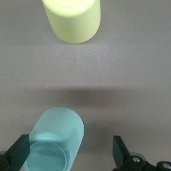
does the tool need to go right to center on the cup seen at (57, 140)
No.
